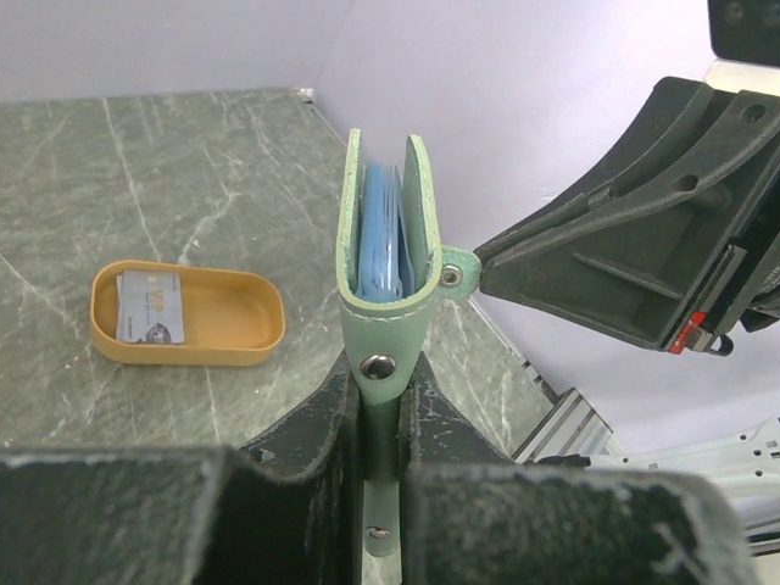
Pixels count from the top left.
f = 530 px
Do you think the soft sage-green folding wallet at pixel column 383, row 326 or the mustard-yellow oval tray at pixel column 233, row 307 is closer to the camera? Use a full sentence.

Weighing the soft sage-green folding wallet at pixel column 383, row 326 against the mustard-yellow oval tray at pixel column 233, row 307 for camera distance, the nearer is the soft sage-green folding wallet.

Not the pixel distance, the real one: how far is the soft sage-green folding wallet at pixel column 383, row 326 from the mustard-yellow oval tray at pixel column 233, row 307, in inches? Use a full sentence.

The actual distance between the soft sage-green folding wallet at pixel column 383, row 326 and the mustard-yellow oval tray at pixel column 233, row 307 is close to 21.8 in.

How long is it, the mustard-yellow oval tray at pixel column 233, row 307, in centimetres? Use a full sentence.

The physical length of the mustard-yellow oval tray at pixel column 233, row 307 comes to roughly 19.3 cm.

